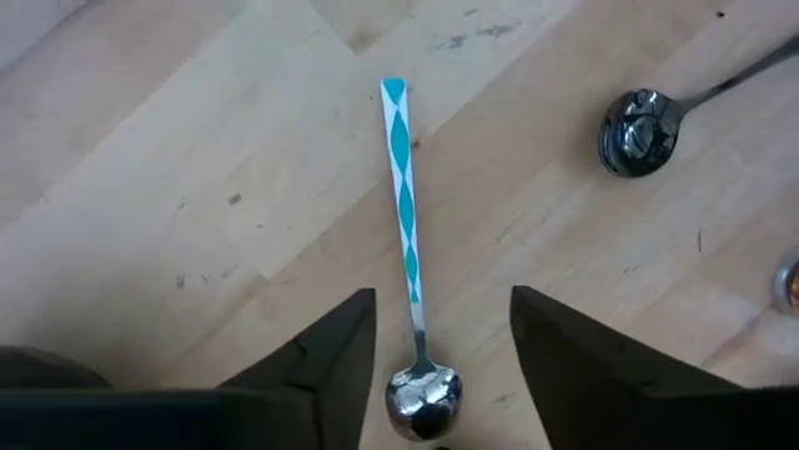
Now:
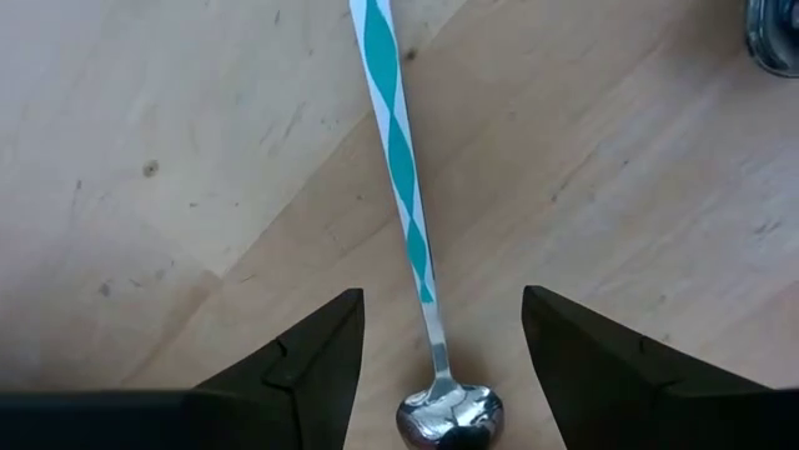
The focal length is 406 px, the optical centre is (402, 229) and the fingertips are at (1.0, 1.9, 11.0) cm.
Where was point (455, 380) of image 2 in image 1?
[430, 362]
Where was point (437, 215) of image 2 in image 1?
[424, 246]
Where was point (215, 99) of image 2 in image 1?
[288, 159]
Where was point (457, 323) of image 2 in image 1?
[433, 323]
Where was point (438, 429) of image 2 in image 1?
[412, 407]
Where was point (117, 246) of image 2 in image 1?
[198, 251]
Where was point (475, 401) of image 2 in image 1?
[441, 384]
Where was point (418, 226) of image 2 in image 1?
[414, 250]
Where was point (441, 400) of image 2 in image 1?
[417, 381]
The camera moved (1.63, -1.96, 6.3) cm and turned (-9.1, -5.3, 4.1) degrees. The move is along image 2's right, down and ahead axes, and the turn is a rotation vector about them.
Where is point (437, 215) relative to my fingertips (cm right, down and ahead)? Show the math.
Same point in image 1: (424, 246)
Lens distortion: small
With the camera's turn undone = (424, 246) rotated by (9.1, 5.3, -4.1) degrees = (461, 178)
Shift in y = 178 - 215 = -37 px
Pixels from centre = 178 - 229 = -51 px
Depth = (focal length * move down - pixels from centre * move ahead) / shift = (406 * (-1.96) - (-51) * 6.3) / (-37) = (-795.76 - (-321.3)) / (-37) = -474.46 / (-37) = 12.8 cm
Right of the camera = (x - centre x) * depth / focal length = (437 - 402) * 12.8 / 406 = 1.1 cm
Down from the camera = (y - centre y) * depth / focal length = (215 - 229) * 12.8 / 406 = -0.4 cm
Offset = (right, down, depth) - fingertips = (1.1, -0.4, 12.8) - (1.0, 1.9, 11.0) = (0.1, -2.3, 1.8) cm
Between the fingers? no
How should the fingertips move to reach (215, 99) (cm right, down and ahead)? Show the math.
Same point in image 1: (288, 159)
Lens distortion: small
With the camera's turn undone = (288, 159) rotated by (9.1, 5.3, -4.1) degrees = (317, 100)
Shift in x = 317 - 215 = 102 px
Pixels from centre = 317 - 402 = -85 px
Depth = (focal length * move right - pixels from centre * move ahead) / shift = (406 * 1.63 - (-85) * 6.3) / 102 = (661.78 - (-535.5)) / 102 = 1197.28 / 102 = 11.7 cm
Right of the camera = (x - centre x) * depth / focal length = (215 - 402) * 11.7 / 406 = -5.4 cm
Down from the camera = (y - centre y) * depth / focal length = (99 - 229) * 11.7 / 406 = -3.7 cm
Offset = (right, down, depth) - fingertips = (-5.4, -3.7, 11.7) - (1.0, 1.9, 11.0) = (-6.4, -5.6, 0.7) cm
Between the fingers? no
